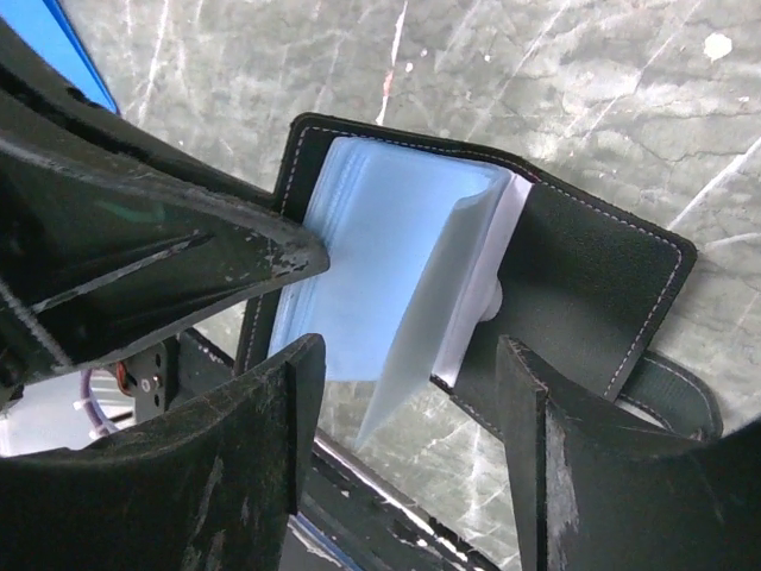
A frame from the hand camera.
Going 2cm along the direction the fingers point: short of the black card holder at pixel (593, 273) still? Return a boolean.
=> True
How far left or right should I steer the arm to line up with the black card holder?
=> Right 6.2cm.
